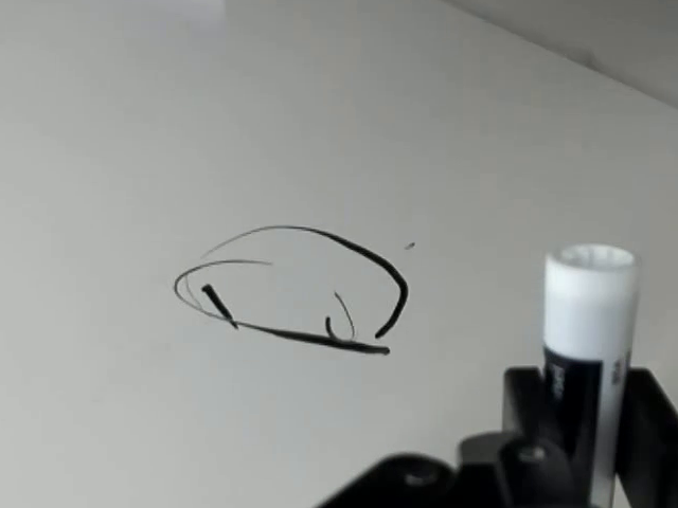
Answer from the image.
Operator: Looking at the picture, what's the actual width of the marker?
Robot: 1.6 cm
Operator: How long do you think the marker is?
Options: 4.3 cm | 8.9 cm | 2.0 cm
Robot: 4.3 cm
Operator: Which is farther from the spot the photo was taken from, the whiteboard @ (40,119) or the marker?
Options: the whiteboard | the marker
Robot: the whiteboard
